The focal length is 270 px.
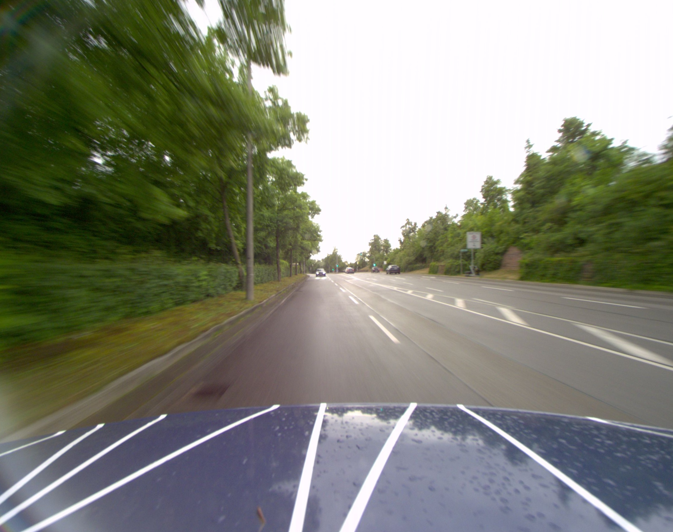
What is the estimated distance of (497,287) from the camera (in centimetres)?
1706

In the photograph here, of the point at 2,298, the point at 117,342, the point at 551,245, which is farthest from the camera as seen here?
the point at 551,245

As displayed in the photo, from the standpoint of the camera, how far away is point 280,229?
20160mm

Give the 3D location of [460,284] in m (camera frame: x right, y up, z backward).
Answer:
(9.20, -1.42, -20.39)

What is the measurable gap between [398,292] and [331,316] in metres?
8.34

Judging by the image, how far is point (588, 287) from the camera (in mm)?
14105

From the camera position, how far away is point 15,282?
3.25 m

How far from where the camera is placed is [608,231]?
14442 millimetres

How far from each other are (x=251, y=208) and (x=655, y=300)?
638 inches

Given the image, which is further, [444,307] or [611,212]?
[611,212]

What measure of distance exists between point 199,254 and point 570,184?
26654 mm

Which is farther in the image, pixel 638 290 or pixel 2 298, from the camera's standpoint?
pixel 638 290

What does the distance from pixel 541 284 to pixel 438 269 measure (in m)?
18.4

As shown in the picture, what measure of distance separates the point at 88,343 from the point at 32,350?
71cm

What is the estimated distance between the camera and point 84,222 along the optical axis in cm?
1004

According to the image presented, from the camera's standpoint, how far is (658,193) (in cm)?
1243

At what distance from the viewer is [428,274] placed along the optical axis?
3715 cm

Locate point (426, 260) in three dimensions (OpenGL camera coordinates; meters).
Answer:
(15.63, 0.91, -47.92)

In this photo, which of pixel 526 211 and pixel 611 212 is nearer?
pixel 611 212

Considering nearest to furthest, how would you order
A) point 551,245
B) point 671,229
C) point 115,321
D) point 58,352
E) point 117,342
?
point 58,352
point 117,342
point 115,321
point 671,229
point 551,245

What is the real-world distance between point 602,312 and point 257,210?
12931 mm

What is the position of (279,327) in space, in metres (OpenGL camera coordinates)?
(-1.70, -1.79, -7.69)

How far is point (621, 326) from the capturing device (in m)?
6.96
